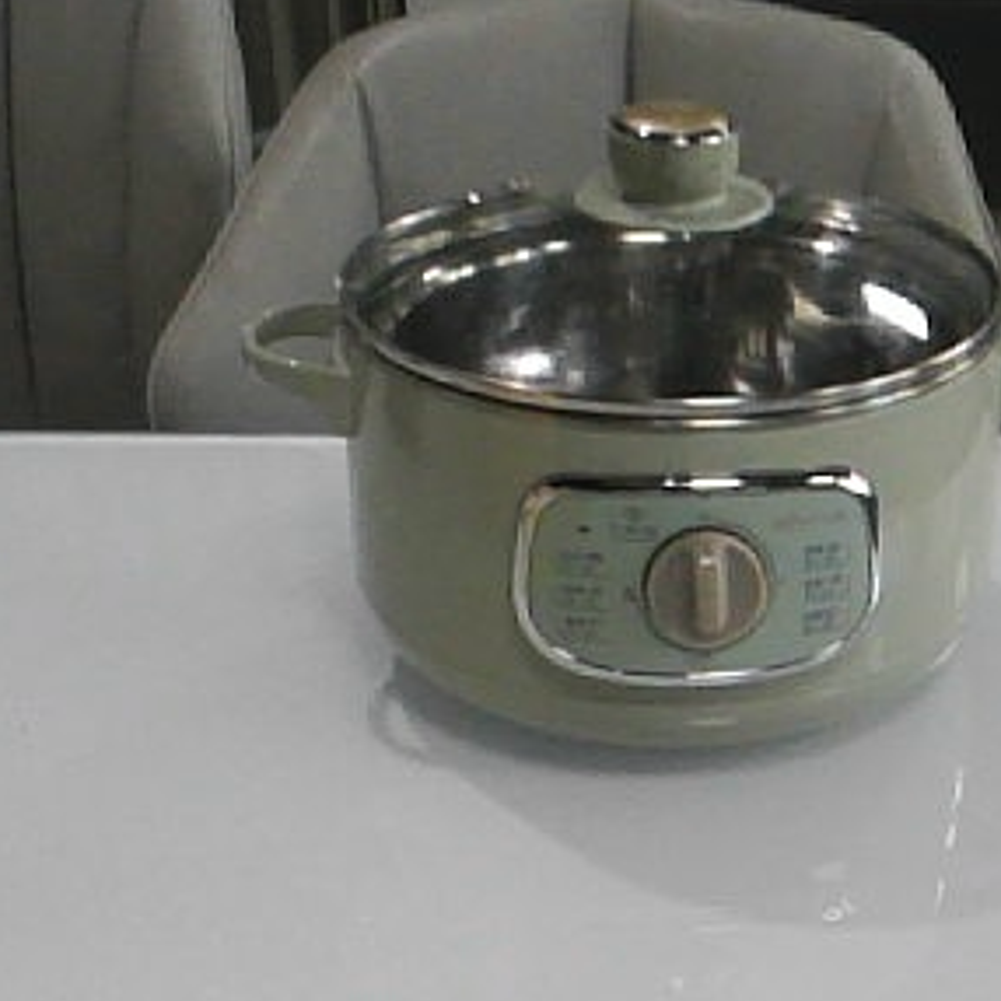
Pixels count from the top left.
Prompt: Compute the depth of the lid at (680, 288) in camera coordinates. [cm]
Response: Roughly 58.6 cm.

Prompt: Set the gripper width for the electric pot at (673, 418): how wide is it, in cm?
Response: roughly 24.9 cm

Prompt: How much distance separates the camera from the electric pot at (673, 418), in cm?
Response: I'd say 53.1 cm.

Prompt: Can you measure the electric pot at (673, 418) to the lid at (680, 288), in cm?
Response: My estimate is 7.7 cm.

